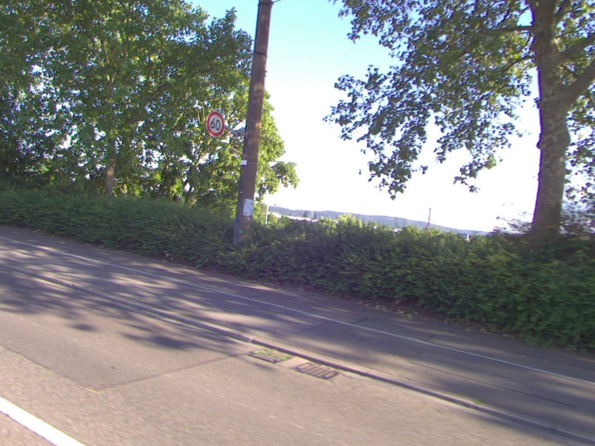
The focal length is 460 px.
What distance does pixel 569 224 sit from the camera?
857cm

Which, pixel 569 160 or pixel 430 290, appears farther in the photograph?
pixel 569 160

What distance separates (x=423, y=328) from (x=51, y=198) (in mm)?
14760

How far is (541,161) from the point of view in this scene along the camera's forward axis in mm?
9696

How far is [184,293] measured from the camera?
8.66 metres

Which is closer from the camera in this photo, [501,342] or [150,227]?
[501,342]

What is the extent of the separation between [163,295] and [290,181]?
18.3 metres

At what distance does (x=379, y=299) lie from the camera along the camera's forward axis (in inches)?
384

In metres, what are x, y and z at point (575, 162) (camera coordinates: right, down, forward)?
(7.11, -1.48, 11.60)

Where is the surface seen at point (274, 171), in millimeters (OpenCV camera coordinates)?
(-1307, -2834, 26453)

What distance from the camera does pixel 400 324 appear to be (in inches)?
325

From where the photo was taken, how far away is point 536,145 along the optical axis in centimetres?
983

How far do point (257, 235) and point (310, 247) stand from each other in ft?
6.62

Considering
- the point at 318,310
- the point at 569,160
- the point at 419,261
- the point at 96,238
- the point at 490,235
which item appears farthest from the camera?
the point at 96,238

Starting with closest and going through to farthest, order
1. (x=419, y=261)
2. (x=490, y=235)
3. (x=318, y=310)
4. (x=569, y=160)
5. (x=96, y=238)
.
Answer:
1. (x=318, y=310)
2. (x=419, y=261)
3. (x=490, y=235)
4. (x=569, y=160)
5. (x=96, y=238)

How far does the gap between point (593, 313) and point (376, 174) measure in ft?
17.5

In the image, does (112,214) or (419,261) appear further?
(112,214)

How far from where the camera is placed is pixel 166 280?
9.74 m

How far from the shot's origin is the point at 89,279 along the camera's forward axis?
8945 mm

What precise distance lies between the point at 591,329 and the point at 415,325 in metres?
2.91

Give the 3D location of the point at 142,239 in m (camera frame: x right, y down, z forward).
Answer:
(-4.55, 0.46, 13.45)

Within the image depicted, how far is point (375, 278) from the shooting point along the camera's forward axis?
968cm

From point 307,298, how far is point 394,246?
219 centimetres
